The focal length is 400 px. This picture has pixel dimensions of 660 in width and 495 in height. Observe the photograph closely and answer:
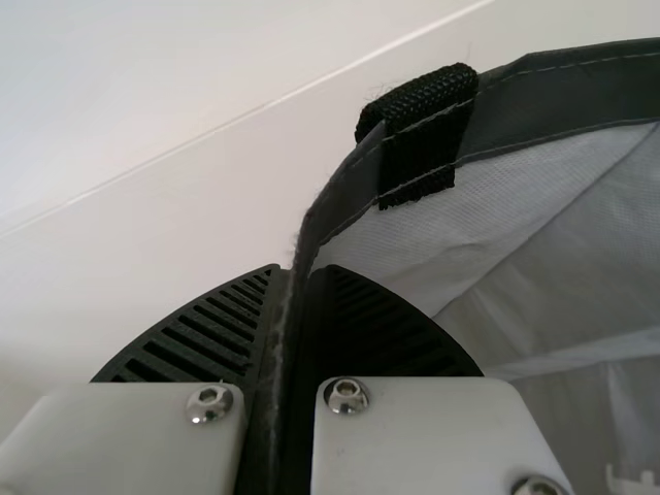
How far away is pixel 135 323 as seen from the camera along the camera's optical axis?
54.3cm

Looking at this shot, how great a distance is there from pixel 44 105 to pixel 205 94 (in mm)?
150

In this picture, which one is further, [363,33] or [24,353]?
[24,353]

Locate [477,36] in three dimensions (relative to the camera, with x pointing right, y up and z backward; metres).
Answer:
(0.118, 0.164, -0.319)

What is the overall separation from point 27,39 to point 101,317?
340mm

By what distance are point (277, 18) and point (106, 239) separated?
304mm

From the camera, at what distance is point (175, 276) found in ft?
1.608

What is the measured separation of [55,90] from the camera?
35.4 cm

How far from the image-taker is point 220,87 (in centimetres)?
34.8

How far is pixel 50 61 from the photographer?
34.0 cm

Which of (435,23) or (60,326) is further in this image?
(60,326)

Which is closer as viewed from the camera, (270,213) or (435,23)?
(435,23)

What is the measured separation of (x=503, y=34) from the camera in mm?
319

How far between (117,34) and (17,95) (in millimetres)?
117

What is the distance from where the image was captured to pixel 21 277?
1.585 feet

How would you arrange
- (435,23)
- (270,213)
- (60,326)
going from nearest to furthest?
(435,23) → (270,213) → (60,326)

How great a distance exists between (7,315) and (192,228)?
0.995ft

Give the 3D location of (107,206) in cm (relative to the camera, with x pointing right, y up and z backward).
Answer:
(-23.4, 3.6, -42.1)

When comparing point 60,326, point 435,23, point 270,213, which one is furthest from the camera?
point 60,326

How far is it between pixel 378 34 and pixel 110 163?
28.0cm

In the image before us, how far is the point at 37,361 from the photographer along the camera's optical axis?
59.1 centimetres

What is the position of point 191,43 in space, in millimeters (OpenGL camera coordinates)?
(-115, 163, -330)

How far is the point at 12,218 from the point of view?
433mm
